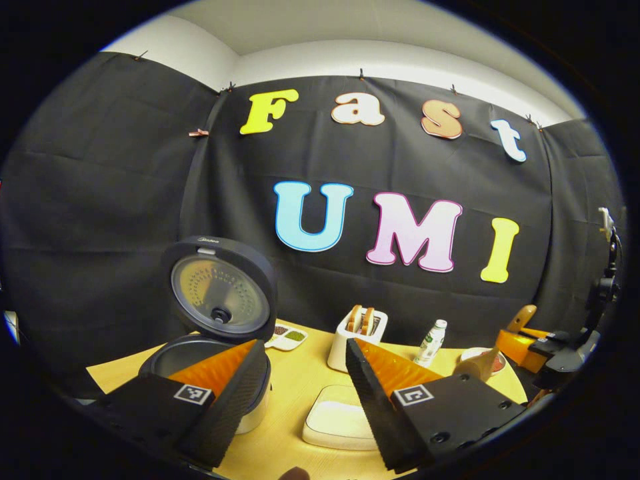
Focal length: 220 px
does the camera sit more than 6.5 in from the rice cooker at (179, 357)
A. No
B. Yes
B
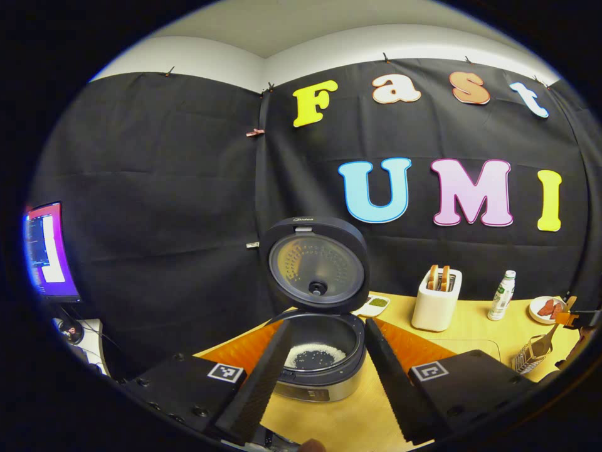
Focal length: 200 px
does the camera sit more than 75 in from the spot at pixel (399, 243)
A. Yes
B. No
B
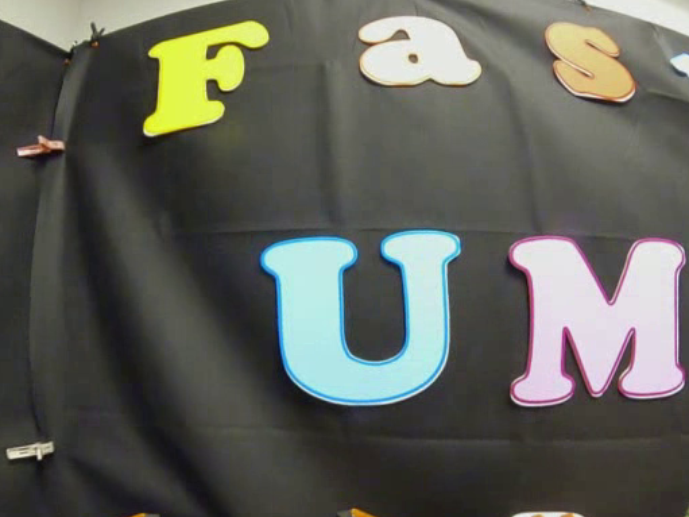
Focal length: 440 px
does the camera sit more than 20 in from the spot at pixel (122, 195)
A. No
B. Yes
B
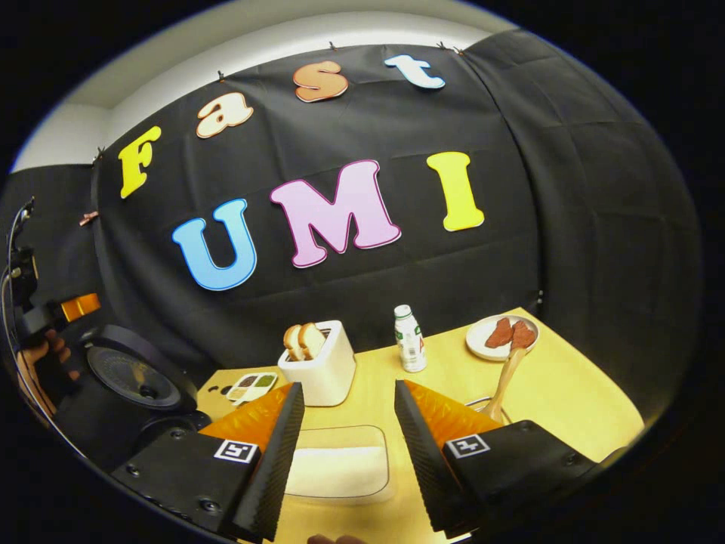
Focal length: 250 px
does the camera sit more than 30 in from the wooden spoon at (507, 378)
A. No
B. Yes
A
